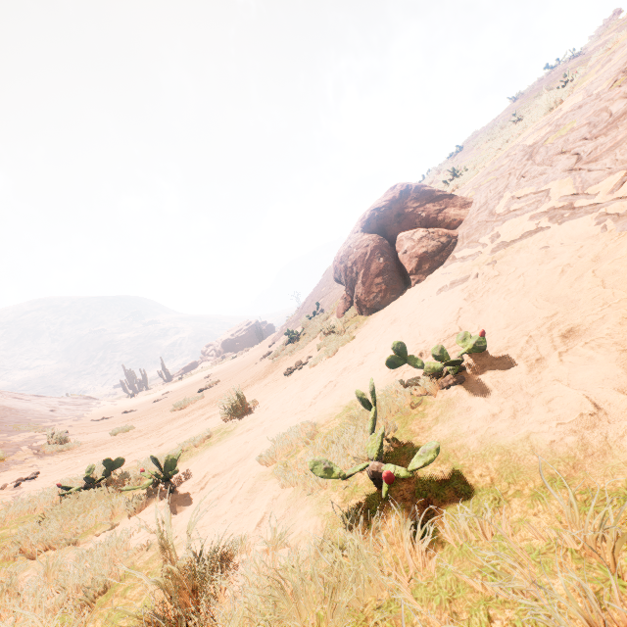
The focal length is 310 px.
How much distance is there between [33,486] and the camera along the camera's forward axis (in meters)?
4.47

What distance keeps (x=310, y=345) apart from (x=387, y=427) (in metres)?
6.15

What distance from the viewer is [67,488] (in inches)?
147

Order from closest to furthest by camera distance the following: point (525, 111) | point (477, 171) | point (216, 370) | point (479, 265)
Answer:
point (479, 265), point (477, 171), point (525, 111), point (216, 370)

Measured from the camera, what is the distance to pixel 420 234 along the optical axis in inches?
270

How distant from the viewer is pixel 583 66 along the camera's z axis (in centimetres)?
1219

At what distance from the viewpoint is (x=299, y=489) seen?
2.13 meters

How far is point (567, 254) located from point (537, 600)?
12.5ft

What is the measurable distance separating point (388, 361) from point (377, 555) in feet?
5.66

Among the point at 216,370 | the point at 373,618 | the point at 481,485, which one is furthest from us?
the point at 216,370

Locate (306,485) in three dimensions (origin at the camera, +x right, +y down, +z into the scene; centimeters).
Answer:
(-5, 117, 214)

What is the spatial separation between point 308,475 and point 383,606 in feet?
3.47

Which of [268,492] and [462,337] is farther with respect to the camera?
[462,337]

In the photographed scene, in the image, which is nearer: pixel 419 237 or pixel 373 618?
pixel 373 618

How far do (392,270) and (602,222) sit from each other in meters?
3.69

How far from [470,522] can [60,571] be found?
9.19 feet

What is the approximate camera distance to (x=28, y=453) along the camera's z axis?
6.37m

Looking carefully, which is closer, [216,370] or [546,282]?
[546,282]

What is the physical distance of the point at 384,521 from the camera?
5.03ft

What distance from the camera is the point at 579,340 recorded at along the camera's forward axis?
224cm

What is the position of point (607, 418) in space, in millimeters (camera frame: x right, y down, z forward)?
(1412, 505, 1504)

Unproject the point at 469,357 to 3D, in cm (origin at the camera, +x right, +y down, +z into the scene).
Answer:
(142, 40, 285)

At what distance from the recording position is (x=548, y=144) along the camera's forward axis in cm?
619
